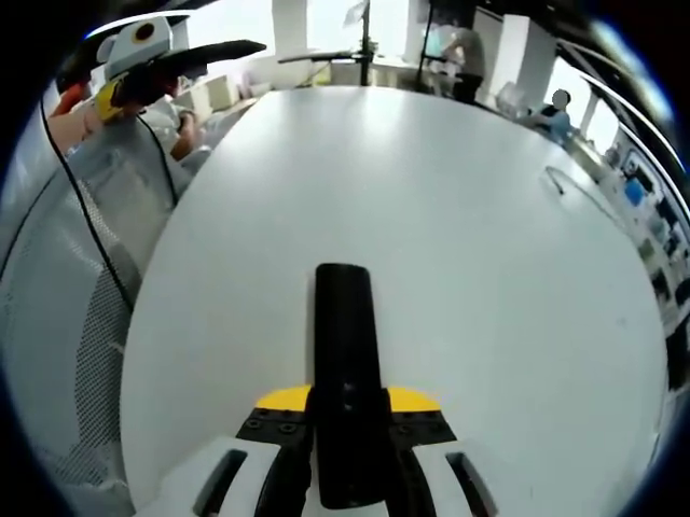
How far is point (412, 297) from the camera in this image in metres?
0.154

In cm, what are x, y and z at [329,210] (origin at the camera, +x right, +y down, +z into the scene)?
(-1.7, -5.9, 19.5)

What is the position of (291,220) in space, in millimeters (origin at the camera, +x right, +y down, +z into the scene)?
(-49, -49, 189)

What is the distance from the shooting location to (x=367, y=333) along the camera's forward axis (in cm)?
11.9

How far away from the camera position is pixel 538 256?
180 millimetres

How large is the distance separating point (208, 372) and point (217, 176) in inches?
9.03

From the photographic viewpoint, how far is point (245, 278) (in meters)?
0.158

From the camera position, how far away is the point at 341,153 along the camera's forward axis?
0.250m

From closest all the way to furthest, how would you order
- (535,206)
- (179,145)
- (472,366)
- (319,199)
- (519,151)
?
(472,366) < (319,199) < (535,206) < (519,151) < (179,145)

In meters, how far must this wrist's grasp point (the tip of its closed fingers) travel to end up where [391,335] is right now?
0.028

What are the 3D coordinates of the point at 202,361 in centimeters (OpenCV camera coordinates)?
(-9.9, 5.8, 12.4)

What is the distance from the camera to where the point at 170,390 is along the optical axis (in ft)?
0.358

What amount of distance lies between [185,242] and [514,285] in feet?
0.996

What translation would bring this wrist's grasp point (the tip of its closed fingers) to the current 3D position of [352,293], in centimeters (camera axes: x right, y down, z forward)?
(-0.9, -4.6, 0.1)

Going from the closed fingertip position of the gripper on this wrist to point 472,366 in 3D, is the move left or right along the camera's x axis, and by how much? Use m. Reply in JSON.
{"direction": "right", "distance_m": 0.073}

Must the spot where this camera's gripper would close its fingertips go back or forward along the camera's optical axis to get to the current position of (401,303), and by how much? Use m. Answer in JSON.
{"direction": "forward", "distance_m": 0.024}

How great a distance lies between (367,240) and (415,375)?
0.107 metres

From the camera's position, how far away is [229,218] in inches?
7.48

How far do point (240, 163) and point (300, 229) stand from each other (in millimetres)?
157

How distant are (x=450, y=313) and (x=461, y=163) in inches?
9.20

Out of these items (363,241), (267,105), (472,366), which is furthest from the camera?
(267,105)

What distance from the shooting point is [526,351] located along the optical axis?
0.430ft

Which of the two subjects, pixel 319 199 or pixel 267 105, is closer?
pixel 319 199

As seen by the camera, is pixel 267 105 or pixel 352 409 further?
pixel 267 105

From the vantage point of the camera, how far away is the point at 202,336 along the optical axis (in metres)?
0.133

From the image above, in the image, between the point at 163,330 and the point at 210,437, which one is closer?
the point at 210,437

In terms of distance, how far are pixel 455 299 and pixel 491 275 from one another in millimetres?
48
